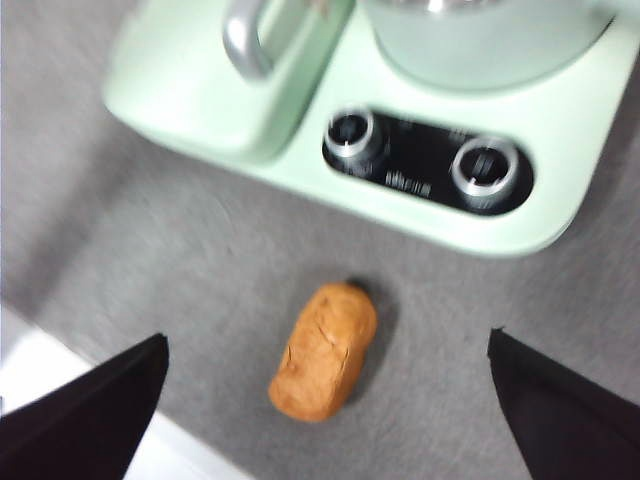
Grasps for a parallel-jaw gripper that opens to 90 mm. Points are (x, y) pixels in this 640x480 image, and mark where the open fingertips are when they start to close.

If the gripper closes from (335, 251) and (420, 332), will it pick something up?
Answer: No

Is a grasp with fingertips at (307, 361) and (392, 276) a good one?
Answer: No

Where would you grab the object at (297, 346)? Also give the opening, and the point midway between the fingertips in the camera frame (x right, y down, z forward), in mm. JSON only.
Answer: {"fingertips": [[282, 327], [392, 385]], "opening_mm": 88, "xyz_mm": [4, 79, 307]}

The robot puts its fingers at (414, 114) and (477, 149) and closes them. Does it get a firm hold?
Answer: No

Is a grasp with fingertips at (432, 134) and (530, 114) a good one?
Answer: No

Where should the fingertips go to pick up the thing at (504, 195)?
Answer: [[437, 184], [539, 167]]

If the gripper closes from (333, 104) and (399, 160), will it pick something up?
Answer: Yes

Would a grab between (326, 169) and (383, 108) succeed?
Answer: Yes

